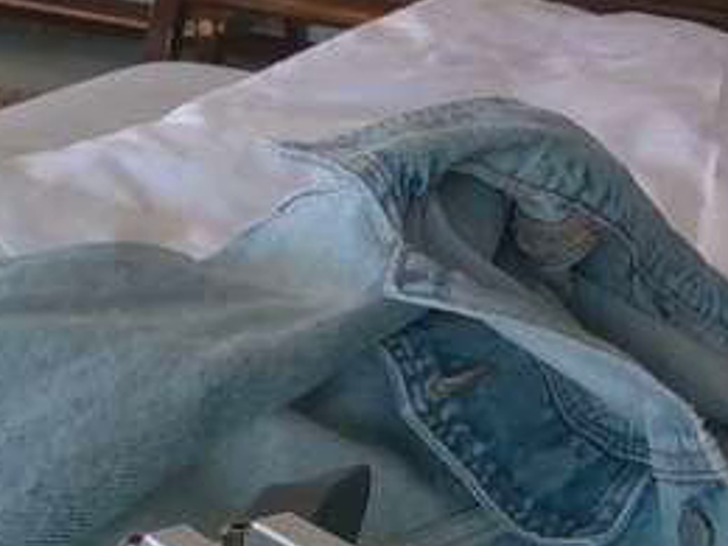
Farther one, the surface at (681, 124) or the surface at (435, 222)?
surface at (681, 124)
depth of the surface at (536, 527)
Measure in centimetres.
38.5
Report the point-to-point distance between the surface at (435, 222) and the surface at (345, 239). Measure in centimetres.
7.5
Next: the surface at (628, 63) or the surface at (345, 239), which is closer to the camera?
surface at (345, 239)
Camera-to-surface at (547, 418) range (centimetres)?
42.3
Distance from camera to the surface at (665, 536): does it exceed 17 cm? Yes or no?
yes
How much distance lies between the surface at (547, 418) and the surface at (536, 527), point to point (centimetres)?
5.1
